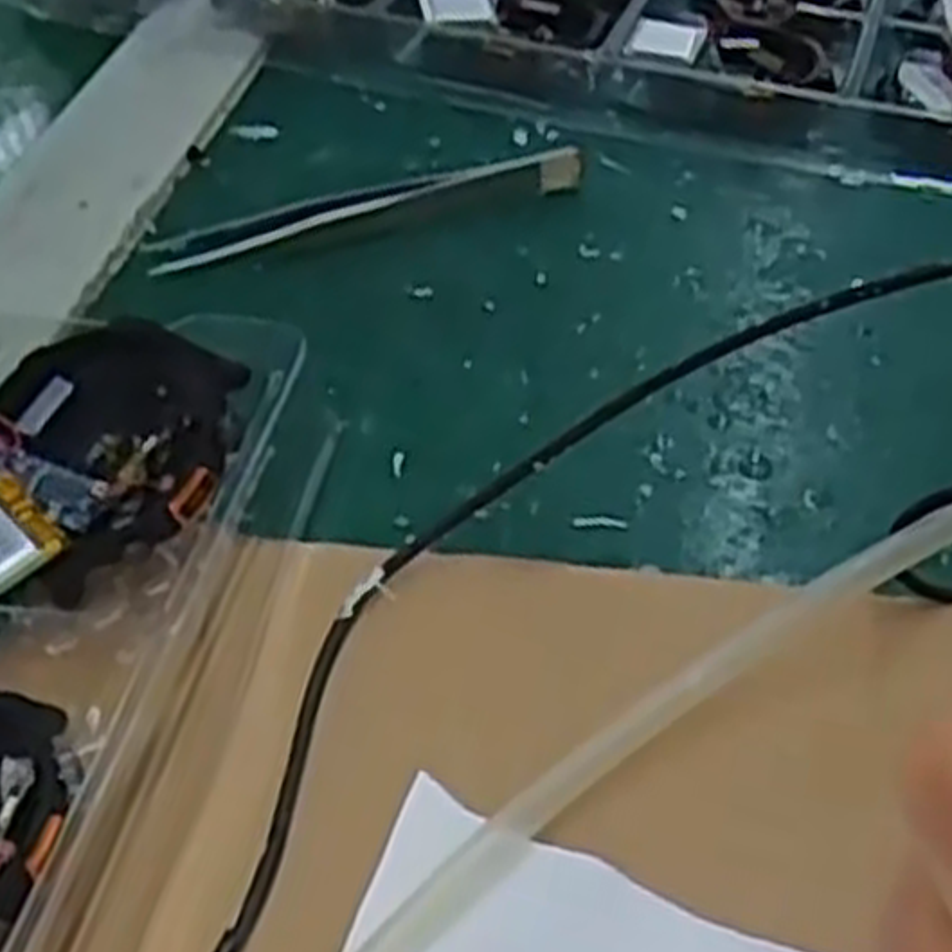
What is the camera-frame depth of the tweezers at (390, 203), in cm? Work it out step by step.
Opposite edges: (148, 255), (583, 165)
Physical size parallel to the image plane ≈ 11.4 cm
Apparent size = √((583 − 148)² + (255 − 165)²) = 444 px
Focal length ≈ 1440 px
Depth = focal length × physical size / apparent size = 1440 × 11.4 / 444 = 37.0 cm
